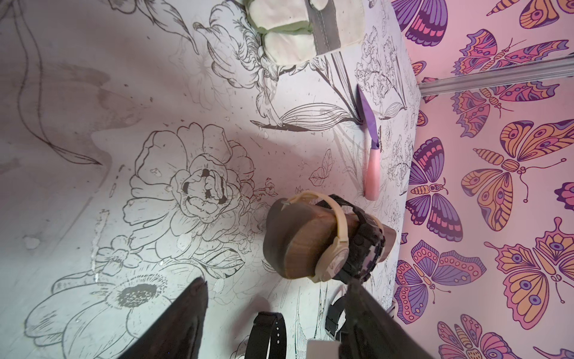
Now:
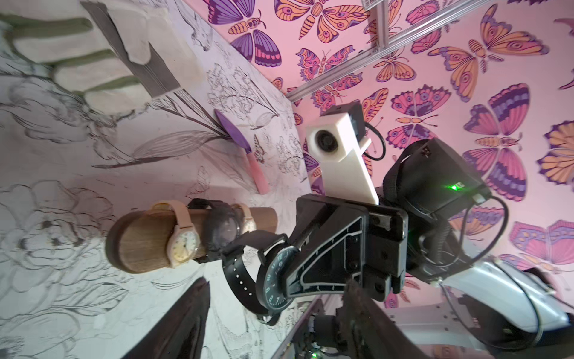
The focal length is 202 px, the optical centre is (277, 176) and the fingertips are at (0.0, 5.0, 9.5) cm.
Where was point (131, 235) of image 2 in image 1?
[300, 237]
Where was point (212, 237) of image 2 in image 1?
[360, 262]
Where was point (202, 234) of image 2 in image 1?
[349, 252]
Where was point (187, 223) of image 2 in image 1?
[345, 236]
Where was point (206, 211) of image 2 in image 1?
[354, 222]
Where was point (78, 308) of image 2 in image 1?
[208, 267]
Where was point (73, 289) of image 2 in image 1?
[209, 246]
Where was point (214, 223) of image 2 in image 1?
[364, 244]
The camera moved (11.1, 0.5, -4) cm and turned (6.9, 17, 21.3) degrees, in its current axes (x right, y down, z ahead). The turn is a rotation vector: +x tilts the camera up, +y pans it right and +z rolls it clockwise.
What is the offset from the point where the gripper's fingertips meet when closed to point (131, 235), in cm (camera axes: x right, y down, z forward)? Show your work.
In image 1: (300, 237)
Lens distortion: small
Corrected for the turn = (300, 237) rotated by (-6.9, -17, -21.3) degrees = (267, 262)
Shift in x = 267 − 131 = 136 px
Pixels from centre = 267 − 277 = -10 px
Depth = (focal length × move right − pixels from centre × move ahead) ÷ shift = (202 × 11.1 − (-10) × (-4)) ÷ 136 = (2242.2 − 40) ÷ 136 = 2202.2 ÷ 136 = 16.2 cm
Right of the camera ≈ -11.7 cm
Down from the camera ≈ 4.5 cm
From the fingertips = (right, down, depth) − fingertips = (-11.7, 4.5, 16.2) − (0.0, 5.0, 9.5) = (-11.7, -0.5, 6.7) cm
Between the fingers? no
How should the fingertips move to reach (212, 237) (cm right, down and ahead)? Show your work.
In image 1: (360, 262)
Lens distortion: small
Corrected for the turn = (360, 262) rotated by (-6.9, -17, -21.3) degrees = (327, 258)
Shift in x = 327 − 212 = 115 px
Pixels from centre = 327 − 277 = 50 px
Depth = (focal length × move right − pixels from centre × move ahead) ÷ shift = (202 × 11.1 − 50 × (-4)) ÷ 115 = (2242.2 − (-200)) ÷ 115 = 2442.2 ÷ 115 = 21.2 cm
Right of the camera ≈ -6.9 cm
Down from the camera ≈ 6.1 cm
From the fingertips = (right, down, depth) − fingertips = (-6.9, 6.1, 21.2) − (0.0, 5.0, 9.5) = (-6.9, 1.1, 11.7) cm
Between the fingers? no
